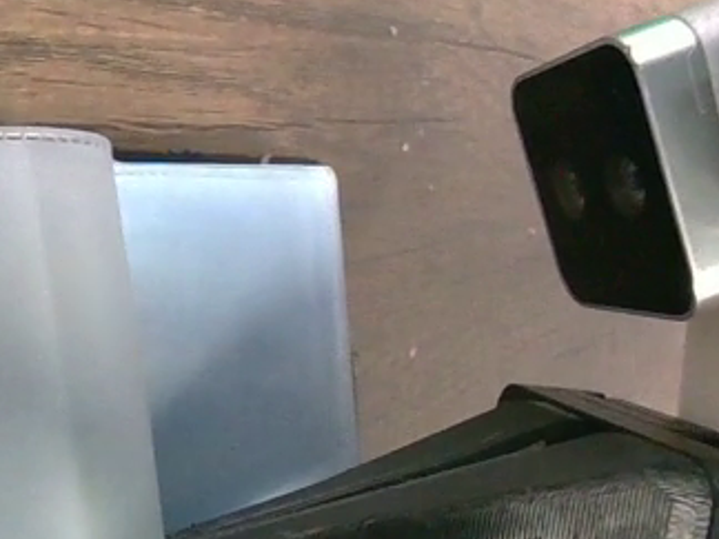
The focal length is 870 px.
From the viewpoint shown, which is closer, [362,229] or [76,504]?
[76,504]

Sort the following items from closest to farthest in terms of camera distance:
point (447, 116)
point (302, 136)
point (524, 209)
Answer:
point (302, 136) < point (447, 116) < point (524, 209)

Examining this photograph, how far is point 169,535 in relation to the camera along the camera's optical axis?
0.130m

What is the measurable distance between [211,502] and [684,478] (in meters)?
0.072

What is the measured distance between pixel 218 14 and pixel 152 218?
0.050 m

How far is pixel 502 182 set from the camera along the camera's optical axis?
0.259 meters

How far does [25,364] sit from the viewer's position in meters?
0.089

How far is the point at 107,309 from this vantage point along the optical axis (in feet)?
0.322

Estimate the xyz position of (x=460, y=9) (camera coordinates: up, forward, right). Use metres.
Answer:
(0.068, 0.246, 0.026)

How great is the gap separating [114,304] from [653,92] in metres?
0.077

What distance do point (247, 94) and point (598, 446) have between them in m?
0.092

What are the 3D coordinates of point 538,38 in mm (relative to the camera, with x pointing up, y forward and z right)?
(71, 288, 54)

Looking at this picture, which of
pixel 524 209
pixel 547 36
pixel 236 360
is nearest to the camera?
pixel 236 360

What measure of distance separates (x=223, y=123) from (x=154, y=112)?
0.057 feet

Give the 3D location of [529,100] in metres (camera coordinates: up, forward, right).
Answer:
(0.028, 0.154, 0.028)

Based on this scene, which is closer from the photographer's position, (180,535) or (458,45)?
(180,535)

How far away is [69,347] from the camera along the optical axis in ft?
0.305

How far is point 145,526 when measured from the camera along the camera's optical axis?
0.102m

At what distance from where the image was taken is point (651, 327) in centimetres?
36.1

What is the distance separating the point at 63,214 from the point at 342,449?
0.087 metres

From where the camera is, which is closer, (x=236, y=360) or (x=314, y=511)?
(x=314, y=511)

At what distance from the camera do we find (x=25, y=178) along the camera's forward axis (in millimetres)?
91

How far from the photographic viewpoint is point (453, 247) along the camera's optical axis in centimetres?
23.3
